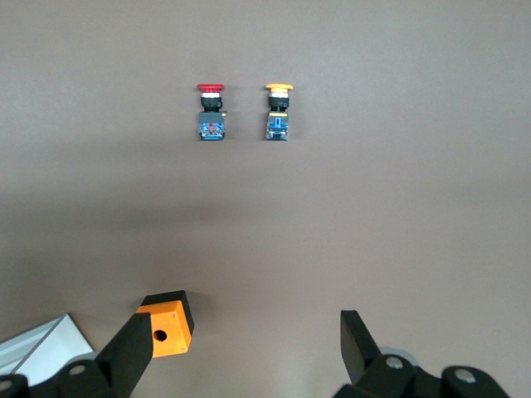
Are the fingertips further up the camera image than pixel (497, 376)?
yes

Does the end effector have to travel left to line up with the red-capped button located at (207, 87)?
yes

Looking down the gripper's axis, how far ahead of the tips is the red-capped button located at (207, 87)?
298mm

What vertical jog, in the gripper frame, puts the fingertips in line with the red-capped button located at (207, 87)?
181mm up

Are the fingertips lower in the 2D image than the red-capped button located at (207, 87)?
yes

